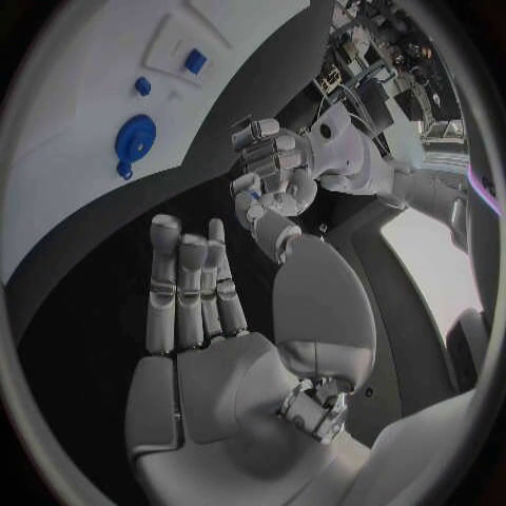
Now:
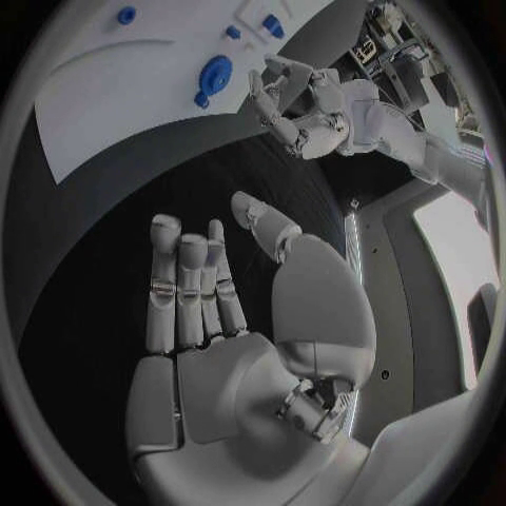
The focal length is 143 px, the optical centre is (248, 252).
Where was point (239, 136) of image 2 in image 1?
[192, 183]
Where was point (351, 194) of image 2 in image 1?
[319, 219]
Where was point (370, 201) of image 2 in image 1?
[337, 224]
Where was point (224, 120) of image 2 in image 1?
[166, 175]
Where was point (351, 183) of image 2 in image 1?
[319, 209]
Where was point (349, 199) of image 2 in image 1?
[317, 224]
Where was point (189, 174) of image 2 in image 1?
[148, 218]
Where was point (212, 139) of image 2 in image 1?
[157, 195]
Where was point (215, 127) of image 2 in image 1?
[157, 183]
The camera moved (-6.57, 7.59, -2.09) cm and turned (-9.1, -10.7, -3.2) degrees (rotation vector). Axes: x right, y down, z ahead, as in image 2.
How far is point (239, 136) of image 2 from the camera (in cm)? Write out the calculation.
Same point in image 1: (192, 183)
Lens distortion: too large to triangulate
Depth ≈ 47.1 cm
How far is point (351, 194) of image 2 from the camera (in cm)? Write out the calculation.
Same point in image 1: (319, 219)
Lens distortion: too large to triangulate
Depth ≈ 239.1 cm
